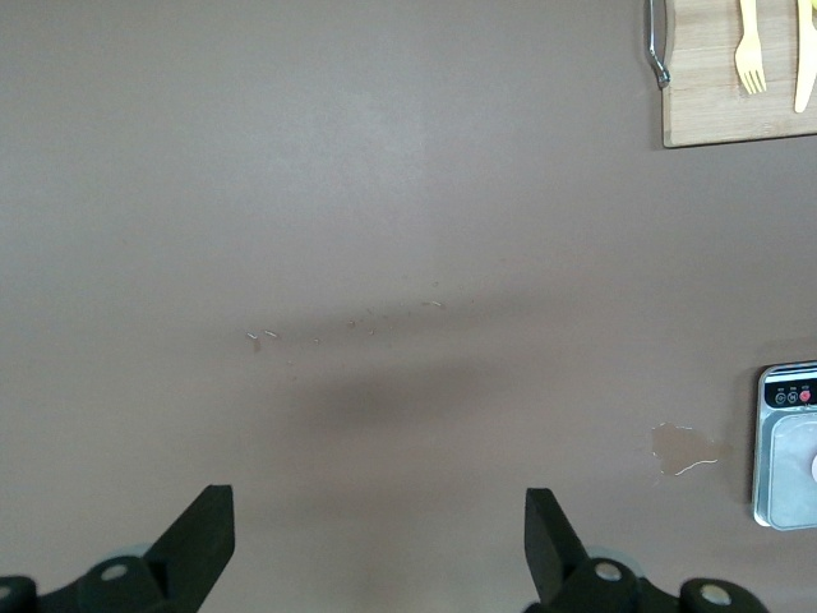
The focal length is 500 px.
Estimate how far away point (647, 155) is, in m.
0.524
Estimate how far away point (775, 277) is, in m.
0.558
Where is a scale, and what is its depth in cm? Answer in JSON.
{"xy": [784, 492], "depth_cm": 57.3}
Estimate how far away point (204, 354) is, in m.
0.538
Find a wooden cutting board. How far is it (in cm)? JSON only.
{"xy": [710, 109], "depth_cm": 51.7}
